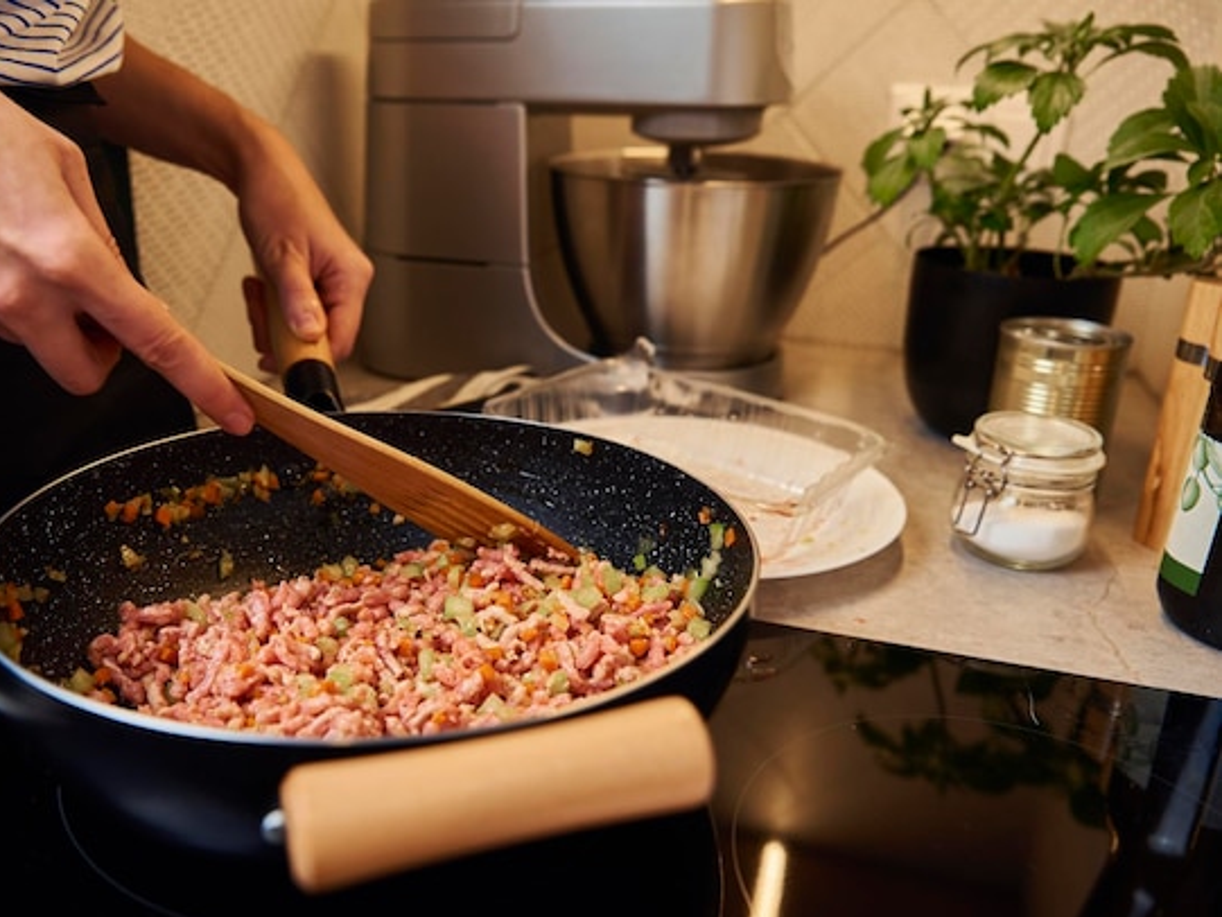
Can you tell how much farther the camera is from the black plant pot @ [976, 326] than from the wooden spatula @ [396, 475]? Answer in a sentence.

With the wooden spatula @ [396, 475] set to zero depth, the black plant pot @ [976, 326] sits at 0.218 metres.

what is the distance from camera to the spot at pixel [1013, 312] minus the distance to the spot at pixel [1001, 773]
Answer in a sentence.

The extra depth of the spot at pixel [1013, 312] over the spot at pixel [1001, 773] is 0.236 metres.

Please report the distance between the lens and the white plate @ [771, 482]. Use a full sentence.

The camera's distance to the white plate @ [771, 482] comes out to 0.879 metres.

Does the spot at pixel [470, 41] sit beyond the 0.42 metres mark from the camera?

Yes.

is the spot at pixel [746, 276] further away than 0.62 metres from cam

Yes.

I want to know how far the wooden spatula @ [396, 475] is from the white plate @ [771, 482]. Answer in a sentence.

Between the wooden spatula @ [396, 475] and the white plate @ [771, 482], the distance is 0.258 metres.

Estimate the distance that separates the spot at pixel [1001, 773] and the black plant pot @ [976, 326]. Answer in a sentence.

A straight line from the spot at pixel [1001, 773] to the black plant pot @ [976, 326] would be 0.321 metres long.

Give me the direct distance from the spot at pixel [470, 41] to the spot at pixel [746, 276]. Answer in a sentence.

Going straight from the spot at pixel [470, 41] to the spot at pixel [746, 276] covers 0.209 metres.

